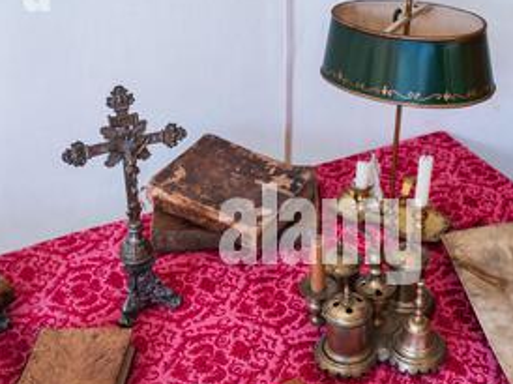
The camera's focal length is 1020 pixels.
> Quick check: the golden metal ornament at pixel 418,341 wider than 140 millimeters? True or false?
false
> Which is at less depth: the golden metal ornament at pixel 418,341 or the worn book cover at pixel 223,184?
the golden metal ornament
> How wide should I open the fingers to get around the ornate metal crucifix at pixel 130,154, in millimetres? A rough figure will do.
138 millimeters
> From the image, estimate how long the worn book cover at pixel 223,184 really is. (in millimetres) A rough figure will do.
222 millimeters
